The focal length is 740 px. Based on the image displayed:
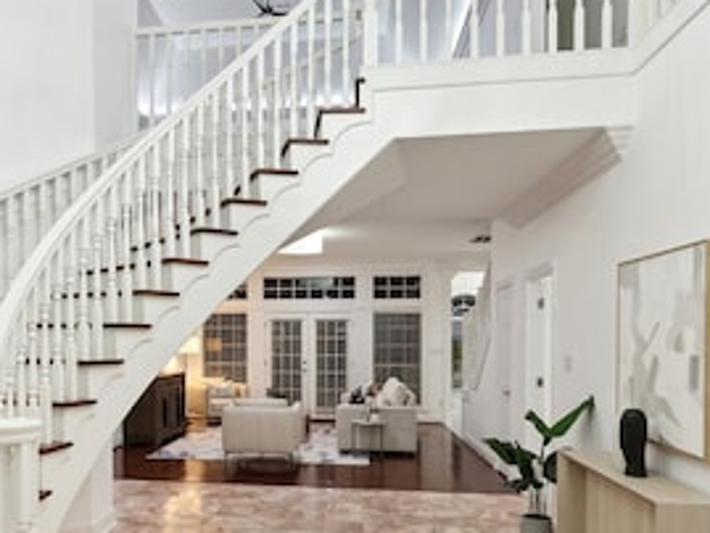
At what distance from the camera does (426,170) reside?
215 inches

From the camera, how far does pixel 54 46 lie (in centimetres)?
495

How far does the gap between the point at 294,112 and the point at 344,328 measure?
7450mm

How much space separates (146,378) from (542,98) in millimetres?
2710

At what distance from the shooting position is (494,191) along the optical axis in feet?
20.4

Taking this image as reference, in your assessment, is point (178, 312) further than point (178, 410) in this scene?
No

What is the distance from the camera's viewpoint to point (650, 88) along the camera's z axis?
4.24 m

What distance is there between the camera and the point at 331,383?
12005 millimetres

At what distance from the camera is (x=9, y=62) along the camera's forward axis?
4537 mm

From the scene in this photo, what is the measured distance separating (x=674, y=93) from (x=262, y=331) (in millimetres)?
8965

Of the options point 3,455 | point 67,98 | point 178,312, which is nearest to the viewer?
point 3,455

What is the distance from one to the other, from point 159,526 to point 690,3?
14.5 feet

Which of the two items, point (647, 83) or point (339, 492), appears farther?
point (339, 492)

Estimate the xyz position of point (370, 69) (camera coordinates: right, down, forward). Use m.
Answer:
(0.05, -1.12, 4.55)

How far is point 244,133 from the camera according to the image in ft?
15.2

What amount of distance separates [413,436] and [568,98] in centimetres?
532

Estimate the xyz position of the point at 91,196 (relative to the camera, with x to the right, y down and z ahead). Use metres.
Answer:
(-1.26, -0.33, 3.41)

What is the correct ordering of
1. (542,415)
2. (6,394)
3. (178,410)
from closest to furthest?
1. (6,394)
2. (542,415)
3. (178,410)

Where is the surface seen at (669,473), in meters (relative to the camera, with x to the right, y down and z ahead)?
(1.50, 1.03, 3.75)

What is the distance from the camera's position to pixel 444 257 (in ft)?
38.0

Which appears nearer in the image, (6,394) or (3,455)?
(3,455)

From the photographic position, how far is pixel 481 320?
949 centimetres

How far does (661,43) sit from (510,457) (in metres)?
2.58
